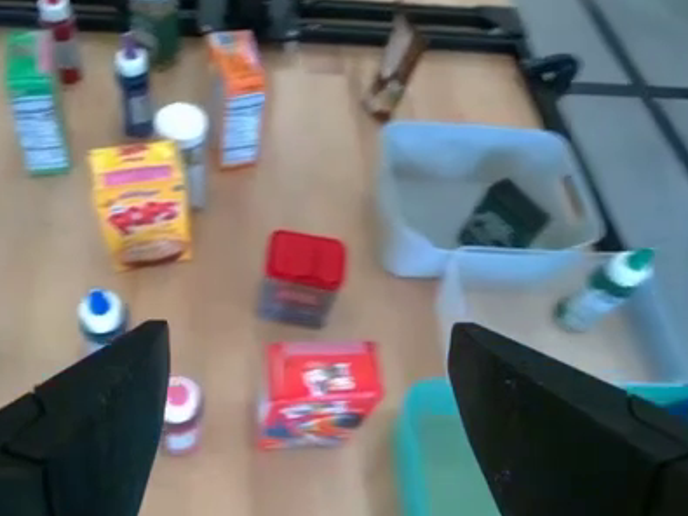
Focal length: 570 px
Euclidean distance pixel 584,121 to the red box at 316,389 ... 2.07 metres.
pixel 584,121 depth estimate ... 2.15 metres.
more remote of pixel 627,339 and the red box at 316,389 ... Pixel 627,339.
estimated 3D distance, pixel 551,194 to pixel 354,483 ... 0.35 metres.
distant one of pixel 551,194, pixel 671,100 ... Pixel 671,100.
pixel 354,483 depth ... 0.46 metres.
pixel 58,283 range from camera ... 0.48 metres.
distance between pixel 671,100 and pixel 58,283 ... 2.45 metres.
